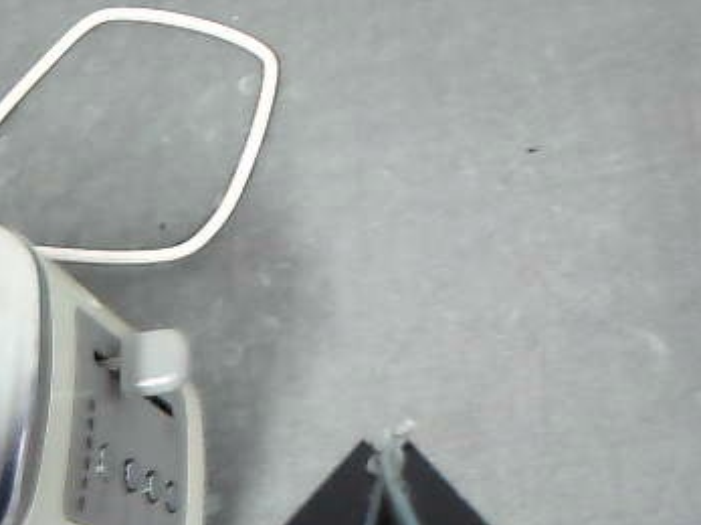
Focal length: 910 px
The button at (156, 362) within 600 mm of the fingers' ends? (Y/N)
Answer:
Y
